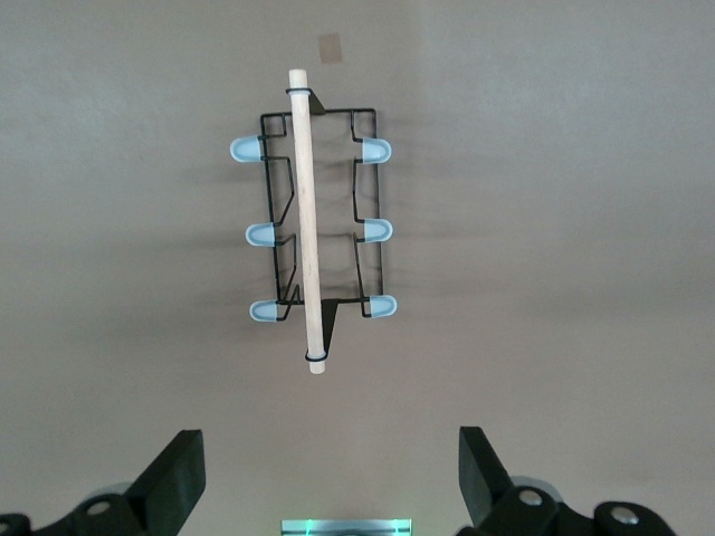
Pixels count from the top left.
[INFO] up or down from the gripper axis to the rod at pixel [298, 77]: Up.
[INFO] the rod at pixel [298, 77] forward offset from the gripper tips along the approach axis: 17.6 cm.
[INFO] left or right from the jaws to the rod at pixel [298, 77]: Left.
